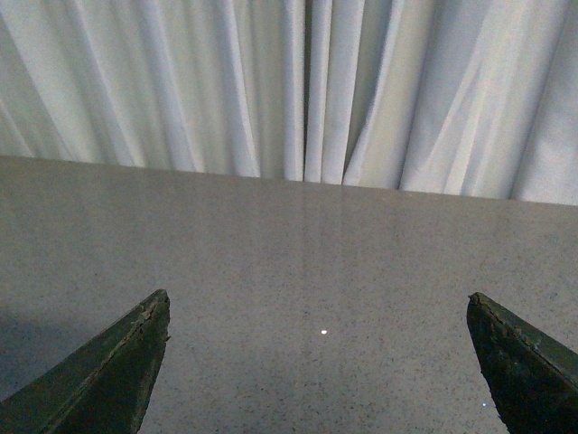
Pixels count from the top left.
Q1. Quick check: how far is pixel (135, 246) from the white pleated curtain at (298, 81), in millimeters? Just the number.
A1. 358

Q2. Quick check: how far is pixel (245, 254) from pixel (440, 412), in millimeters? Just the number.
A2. 297

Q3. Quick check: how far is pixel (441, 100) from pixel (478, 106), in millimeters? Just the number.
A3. 52

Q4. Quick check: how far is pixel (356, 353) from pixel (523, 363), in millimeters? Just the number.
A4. 294

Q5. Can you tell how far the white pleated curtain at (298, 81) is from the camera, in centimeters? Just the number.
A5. 58

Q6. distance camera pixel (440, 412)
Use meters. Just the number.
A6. 0.30

